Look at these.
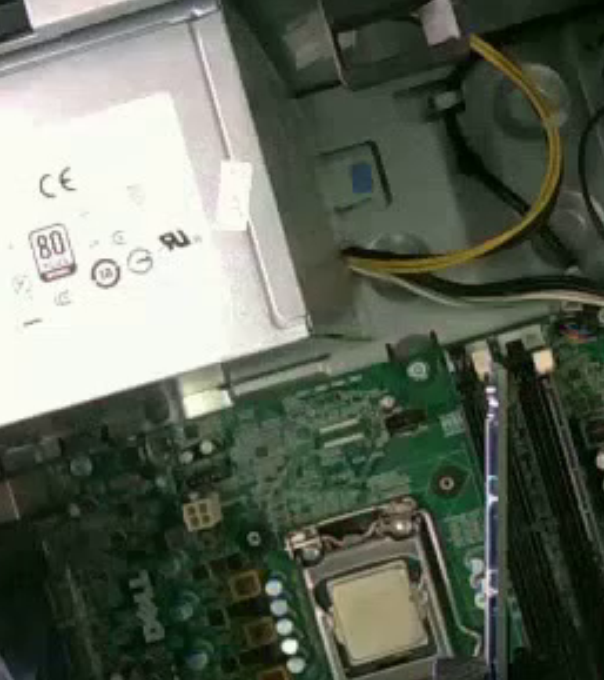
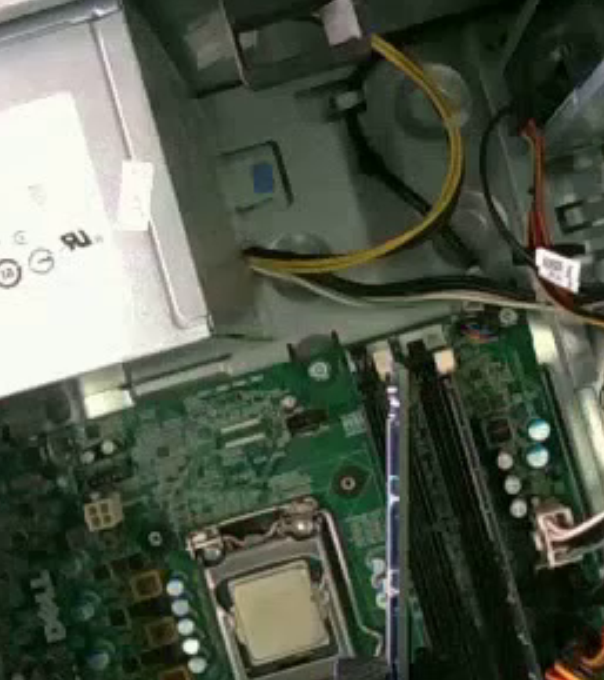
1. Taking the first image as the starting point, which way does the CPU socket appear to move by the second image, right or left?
left
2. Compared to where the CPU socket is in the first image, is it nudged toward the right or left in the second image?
left
